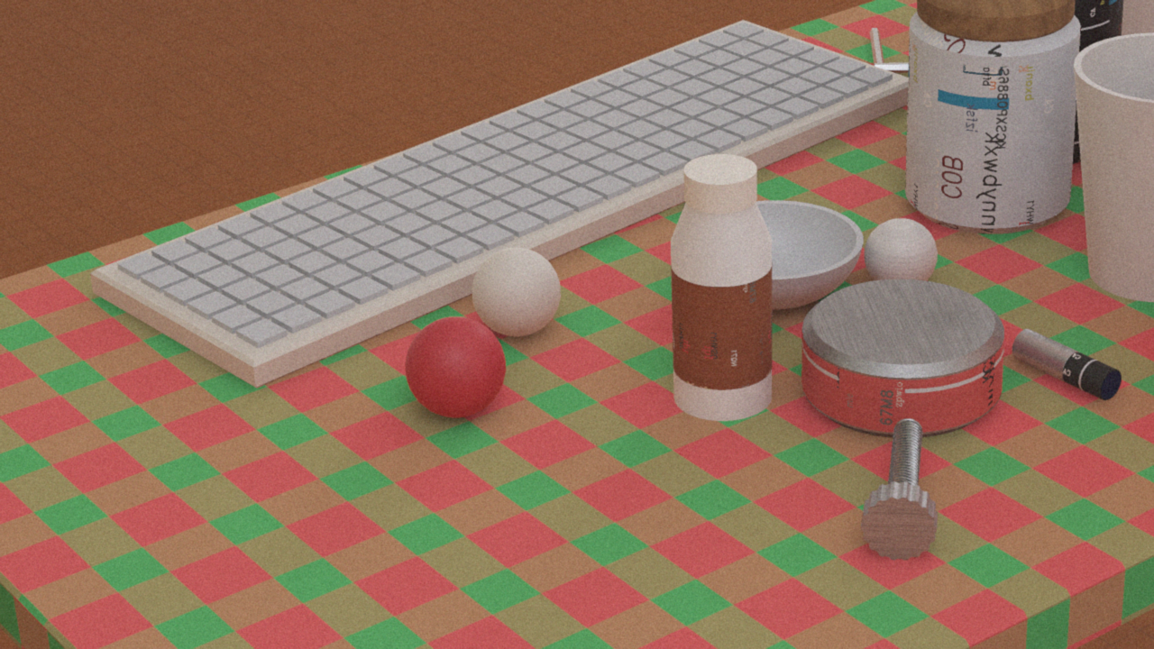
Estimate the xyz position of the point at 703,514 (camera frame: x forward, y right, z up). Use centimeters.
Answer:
(103.8, 5.0, -7.6)

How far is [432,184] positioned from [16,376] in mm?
235

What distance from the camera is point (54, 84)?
121.79 inches

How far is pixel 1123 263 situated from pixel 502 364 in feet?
0.958

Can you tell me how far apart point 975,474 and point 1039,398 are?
2.73 inches

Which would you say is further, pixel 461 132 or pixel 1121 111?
pixel 461 132

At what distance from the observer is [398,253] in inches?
47.88

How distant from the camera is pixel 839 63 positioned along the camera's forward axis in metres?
1.400

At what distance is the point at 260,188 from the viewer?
2.812 m

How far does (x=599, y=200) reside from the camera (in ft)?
4.142

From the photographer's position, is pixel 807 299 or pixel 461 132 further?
pixel 461 132

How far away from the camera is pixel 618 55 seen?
3.110 meters

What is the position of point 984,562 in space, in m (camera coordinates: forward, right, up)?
(1.001, 0.156, -0.091)

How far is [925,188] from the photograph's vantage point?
1.252m

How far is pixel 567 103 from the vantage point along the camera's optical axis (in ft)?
4.481

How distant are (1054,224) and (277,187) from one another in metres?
1.654

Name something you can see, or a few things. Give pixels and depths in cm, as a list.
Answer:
- ball (455, 367): 108.7 cm
- hex key (880, 57): 143.7 cm

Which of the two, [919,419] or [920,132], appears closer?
[919,419]
